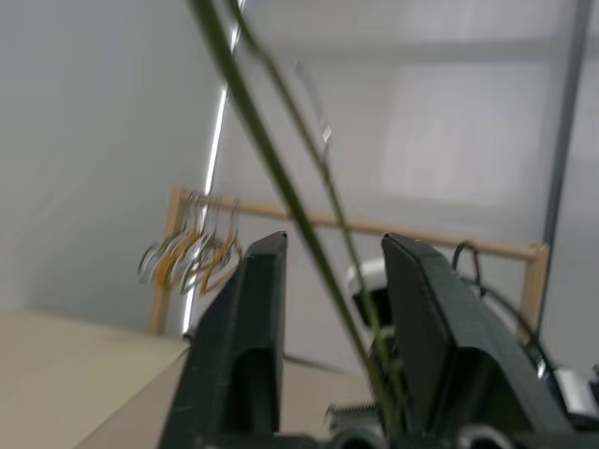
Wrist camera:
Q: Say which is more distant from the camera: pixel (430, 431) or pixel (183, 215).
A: pixel (183, 215)
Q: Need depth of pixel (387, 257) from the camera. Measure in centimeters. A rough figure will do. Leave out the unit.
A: 10
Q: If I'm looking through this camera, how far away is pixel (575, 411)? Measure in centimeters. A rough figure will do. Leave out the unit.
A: 29
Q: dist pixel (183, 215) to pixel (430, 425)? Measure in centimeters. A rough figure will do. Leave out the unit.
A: 79
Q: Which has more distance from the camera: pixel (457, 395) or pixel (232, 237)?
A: pixel (232, 237)
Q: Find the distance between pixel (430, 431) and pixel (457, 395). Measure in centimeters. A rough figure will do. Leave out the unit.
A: 1
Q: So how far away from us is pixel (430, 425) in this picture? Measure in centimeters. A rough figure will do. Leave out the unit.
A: 7
